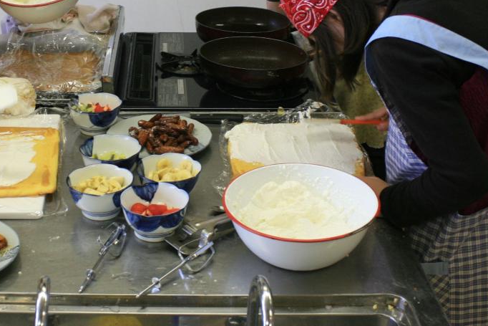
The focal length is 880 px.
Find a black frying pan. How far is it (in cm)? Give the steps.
Pixel: (252, 61)
Opposite edges: (199, 59), (305, 64)
Apparent span = sqrt((305 - 199)**2 + (64 - 59)**2) = 106 px
Real span ~ 26.4 cm
Depth = focal length * real span / apparent span = 880 * 26.4 / 106 = 219.2 cm
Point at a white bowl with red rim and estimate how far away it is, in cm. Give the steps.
Pixel: (295, 226)
Opposite edges: (223, 208), (374, 218)
Apparent span = sqrt((374 - 223)**2 + (218 - 208)**2) = 151 px
Real span ~ 25.9 cm
Depth = focal length * real span / apparent span = 880 * 25.9 / 151 = 150.9 cm
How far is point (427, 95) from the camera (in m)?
1.426
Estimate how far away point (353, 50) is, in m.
1.617
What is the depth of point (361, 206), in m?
1.522
